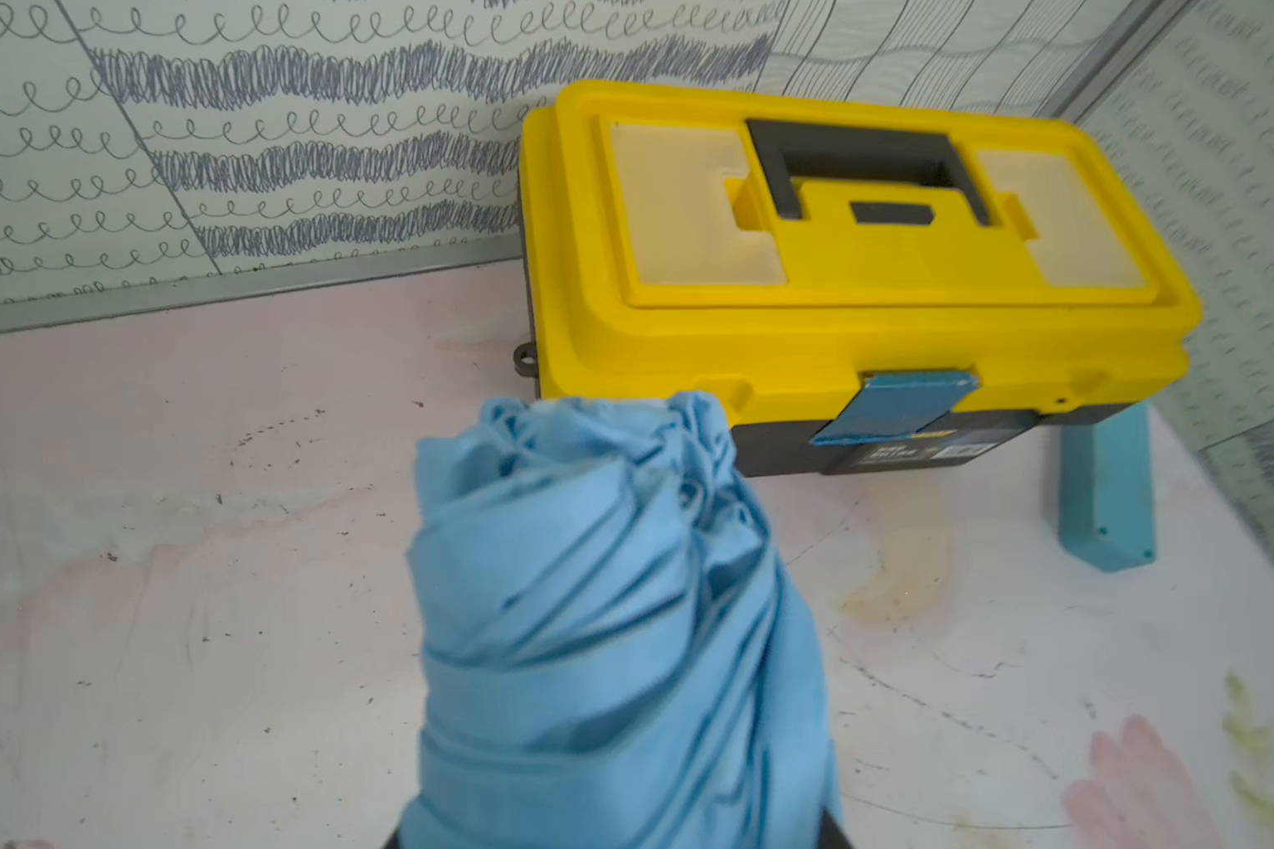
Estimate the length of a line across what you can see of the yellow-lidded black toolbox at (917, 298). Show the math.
True size ~ 34.1 cm
Edges: (527, 265), (1197, 323)
Size in pixels = sqrt((1197 - 527)**2 + (323 - 265)**2) = 673 px
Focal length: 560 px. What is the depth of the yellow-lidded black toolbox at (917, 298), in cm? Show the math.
Depth = focal length * true size / size in pixels = 560 * 34.1 / 673 = 28.4 cm
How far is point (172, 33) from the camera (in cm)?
28.7
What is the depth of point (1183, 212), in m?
0.533
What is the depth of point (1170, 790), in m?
0.370
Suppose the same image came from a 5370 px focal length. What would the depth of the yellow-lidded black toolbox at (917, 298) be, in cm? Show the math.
Depth = focal length * true size / size in pixels = 5370 * 34.1 / 673 = 272.1 cm
